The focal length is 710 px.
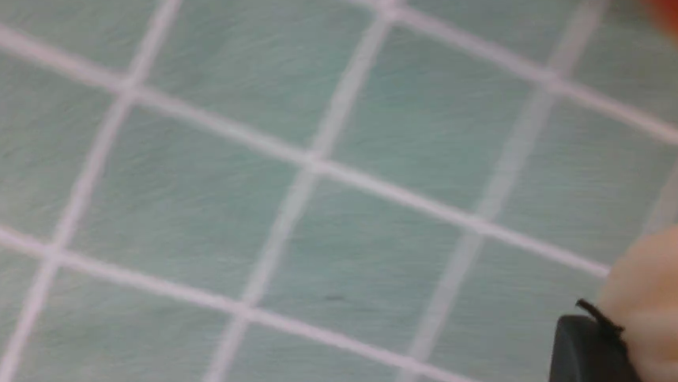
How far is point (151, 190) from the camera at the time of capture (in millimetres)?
163

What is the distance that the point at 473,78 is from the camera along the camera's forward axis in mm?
165

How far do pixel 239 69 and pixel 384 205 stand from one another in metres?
0.045

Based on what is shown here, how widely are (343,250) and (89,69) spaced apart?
0.225ft

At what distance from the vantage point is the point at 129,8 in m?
0.155

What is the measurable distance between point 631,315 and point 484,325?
0.240 feet

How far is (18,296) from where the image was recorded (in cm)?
16.4

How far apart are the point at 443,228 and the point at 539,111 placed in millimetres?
36

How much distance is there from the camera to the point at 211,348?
6.71 inches

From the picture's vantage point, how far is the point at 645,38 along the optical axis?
16.7 cm

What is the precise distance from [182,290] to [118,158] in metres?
0.033

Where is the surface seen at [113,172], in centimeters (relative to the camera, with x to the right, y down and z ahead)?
(-5.0, -0.4, 16.2)

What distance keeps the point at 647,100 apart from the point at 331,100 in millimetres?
77

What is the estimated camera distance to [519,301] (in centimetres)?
17.6

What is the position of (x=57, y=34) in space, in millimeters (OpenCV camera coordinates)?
(-59, -33, 155)

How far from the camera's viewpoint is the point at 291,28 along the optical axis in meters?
0.159

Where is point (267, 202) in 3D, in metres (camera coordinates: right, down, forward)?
(-0.016, 0.003, 0.166)

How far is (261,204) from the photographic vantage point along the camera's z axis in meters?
0.166
